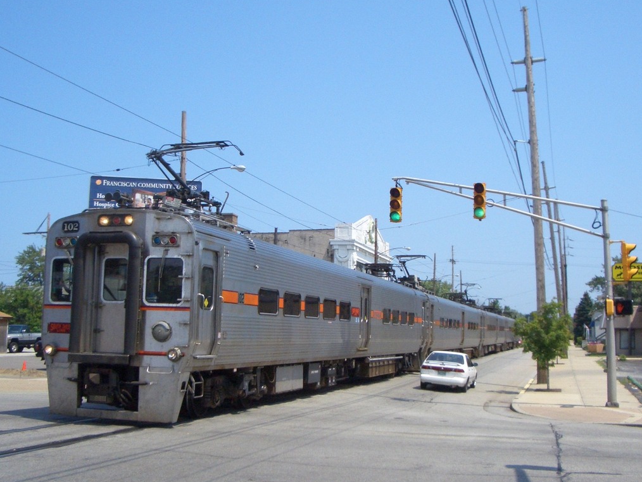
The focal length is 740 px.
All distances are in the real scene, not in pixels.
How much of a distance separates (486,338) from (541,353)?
2988 cm

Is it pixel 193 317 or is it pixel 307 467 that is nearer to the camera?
pixel 307 467

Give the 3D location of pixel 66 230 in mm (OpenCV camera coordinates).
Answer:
(-4527, -193, 13125)

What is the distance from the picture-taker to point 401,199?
20355 mm

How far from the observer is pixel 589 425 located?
645 inches

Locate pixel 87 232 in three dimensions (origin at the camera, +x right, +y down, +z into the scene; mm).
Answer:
(-4049, -144, 12788)

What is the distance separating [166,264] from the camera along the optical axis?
12.5 m

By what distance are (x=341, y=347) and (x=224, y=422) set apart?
7860 mm

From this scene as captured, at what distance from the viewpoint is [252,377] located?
619 inches

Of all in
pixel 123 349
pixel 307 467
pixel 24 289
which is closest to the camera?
pixel 307 467

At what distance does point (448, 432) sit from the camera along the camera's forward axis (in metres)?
14.3

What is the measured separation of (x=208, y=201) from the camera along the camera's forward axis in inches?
608

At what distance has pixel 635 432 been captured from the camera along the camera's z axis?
15267mm

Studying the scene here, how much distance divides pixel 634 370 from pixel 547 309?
558 inches

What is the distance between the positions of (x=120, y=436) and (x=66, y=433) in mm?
787

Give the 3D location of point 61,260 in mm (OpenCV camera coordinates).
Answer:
(-4624, 337, 13195)

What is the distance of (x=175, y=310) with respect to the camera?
1225cm

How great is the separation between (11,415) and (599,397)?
711 inches

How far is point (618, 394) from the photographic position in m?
24.3

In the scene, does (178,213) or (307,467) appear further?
(178,213)

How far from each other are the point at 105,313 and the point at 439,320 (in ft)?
83.4

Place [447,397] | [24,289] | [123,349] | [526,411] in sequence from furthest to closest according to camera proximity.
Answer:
[24,289], [447,397], [526,411], [123,349]
